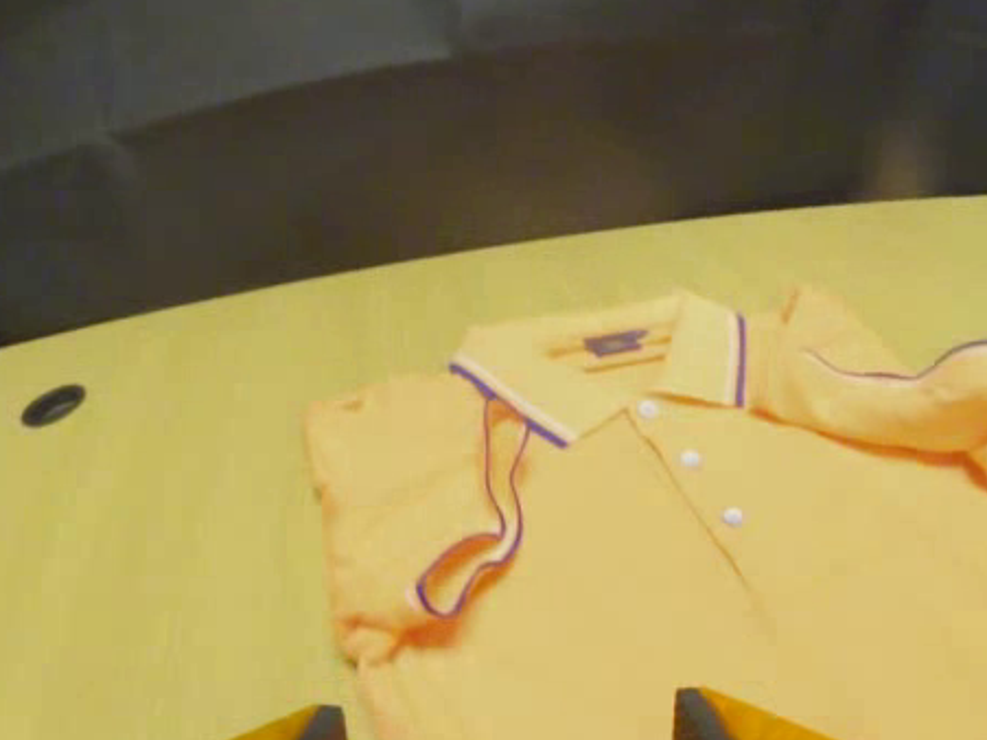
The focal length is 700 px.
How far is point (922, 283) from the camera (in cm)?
45.4
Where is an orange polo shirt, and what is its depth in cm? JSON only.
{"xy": [677, 500], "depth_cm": 29.1}
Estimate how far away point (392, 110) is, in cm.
54.4
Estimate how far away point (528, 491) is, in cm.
30.7
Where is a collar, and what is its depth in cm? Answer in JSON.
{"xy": [570, 364], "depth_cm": 38.5}
